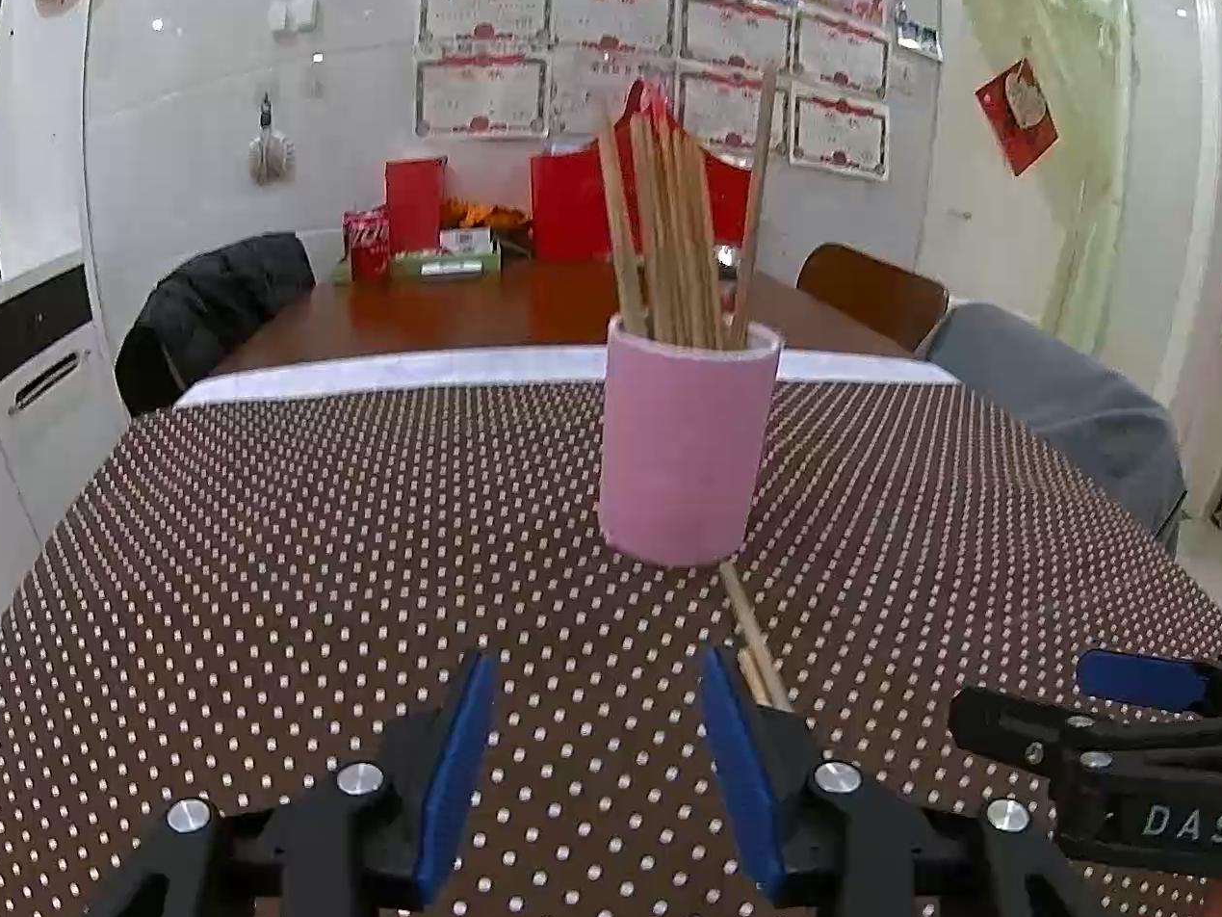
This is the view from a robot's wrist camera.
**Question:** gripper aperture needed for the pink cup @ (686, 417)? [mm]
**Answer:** 76

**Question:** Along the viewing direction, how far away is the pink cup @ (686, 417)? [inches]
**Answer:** 9.8

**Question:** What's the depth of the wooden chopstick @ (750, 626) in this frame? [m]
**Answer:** 0.249

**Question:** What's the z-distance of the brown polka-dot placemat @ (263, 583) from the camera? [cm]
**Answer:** 25.9

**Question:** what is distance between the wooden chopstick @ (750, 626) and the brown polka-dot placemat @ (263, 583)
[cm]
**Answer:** 23.2

